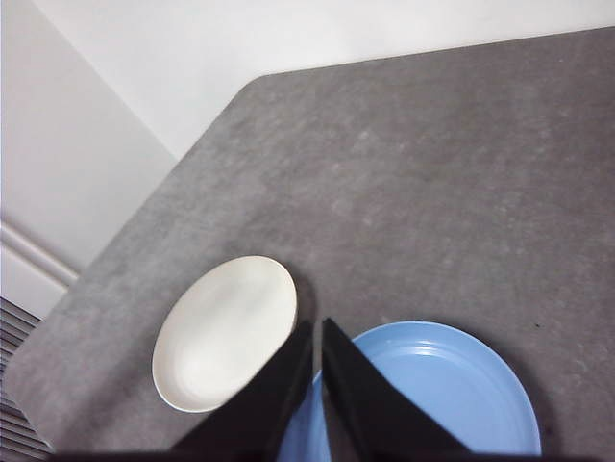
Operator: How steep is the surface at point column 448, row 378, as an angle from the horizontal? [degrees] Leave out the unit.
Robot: 8
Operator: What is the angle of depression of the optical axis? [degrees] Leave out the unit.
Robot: 41
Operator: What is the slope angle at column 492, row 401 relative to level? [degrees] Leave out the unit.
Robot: 24
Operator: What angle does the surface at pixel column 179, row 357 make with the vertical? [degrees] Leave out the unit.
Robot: 63
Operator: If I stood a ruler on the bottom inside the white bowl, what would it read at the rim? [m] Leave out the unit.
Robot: 0.021
